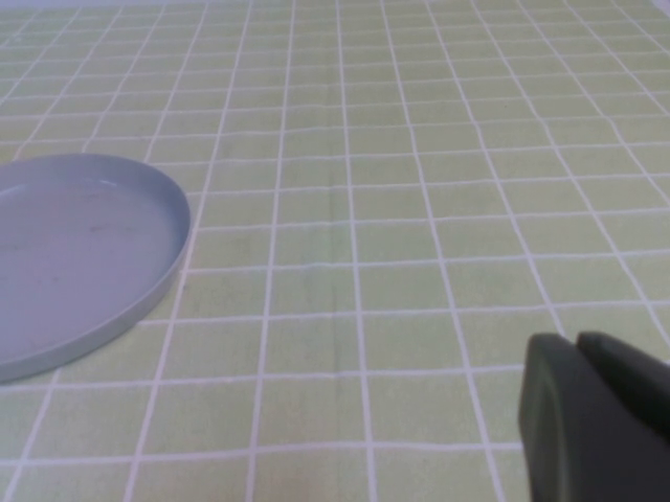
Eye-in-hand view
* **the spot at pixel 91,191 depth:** 17.1 in
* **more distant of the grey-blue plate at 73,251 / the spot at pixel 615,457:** the grey-blue plate at 73,251
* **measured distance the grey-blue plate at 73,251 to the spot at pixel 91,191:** 2.6 in
